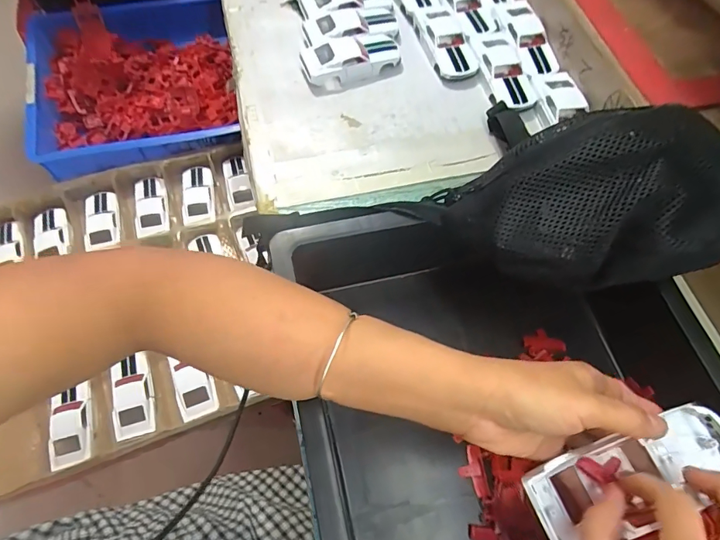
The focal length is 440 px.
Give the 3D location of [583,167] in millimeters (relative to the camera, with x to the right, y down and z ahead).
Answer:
(154, -71, 302)

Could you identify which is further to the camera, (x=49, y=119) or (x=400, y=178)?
(x=49, y=119)

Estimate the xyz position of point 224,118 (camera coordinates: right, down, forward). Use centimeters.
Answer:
(-24.0, -26.9, 77.6)

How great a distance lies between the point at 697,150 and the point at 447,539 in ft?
1.090

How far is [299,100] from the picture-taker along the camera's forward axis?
1.794 ft

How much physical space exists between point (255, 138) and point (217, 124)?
0.284 m

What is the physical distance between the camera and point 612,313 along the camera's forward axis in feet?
1.549

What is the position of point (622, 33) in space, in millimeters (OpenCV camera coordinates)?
(293, -265, 488)

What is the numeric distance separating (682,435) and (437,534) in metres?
0.188

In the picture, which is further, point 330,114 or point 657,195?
point 330,114

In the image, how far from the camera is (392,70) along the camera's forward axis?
57.0cm

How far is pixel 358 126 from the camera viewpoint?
1.741 ft

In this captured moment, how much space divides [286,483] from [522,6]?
0.691m

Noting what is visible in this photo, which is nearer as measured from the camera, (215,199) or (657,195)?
(657,195)

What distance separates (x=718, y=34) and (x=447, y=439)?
20.75 inches

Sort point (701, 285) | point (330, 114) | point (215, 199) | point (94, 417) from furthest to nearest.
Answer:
point (215, 199) > point (94, 417) > point (330, 114) > point (701, 285)

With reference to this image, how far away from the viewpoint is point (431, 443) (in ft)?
1.232

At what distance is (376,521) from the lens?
0.345 m

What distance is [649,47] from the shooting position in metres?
0.476

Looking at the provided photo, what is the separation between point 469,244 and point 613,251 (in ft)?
0.327

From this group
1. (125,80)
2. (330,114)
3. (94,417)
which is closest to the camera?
(330,114)

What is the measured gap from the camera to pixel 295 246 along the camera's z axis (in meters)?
0.359

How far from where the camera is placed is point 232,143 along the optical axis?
31.07 inches
